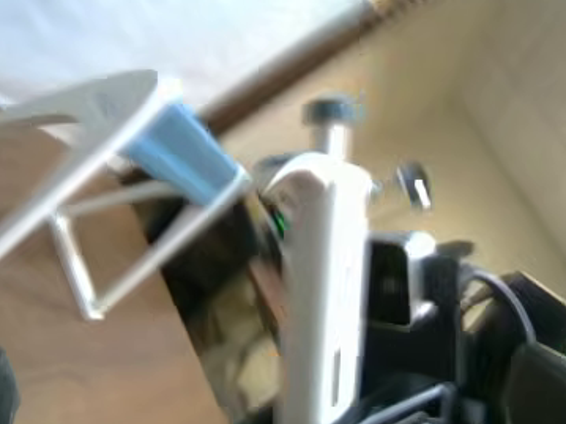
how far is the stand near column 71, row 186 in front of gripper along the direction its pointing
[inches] 11
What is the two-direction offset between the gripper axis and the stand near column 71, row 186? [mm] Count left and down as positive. (163, 111)
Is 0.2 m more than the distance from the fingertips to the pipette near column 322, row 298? yes
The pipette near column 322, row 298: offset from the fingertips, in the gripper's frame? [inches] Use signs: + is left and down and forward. (-1, 2, 3)
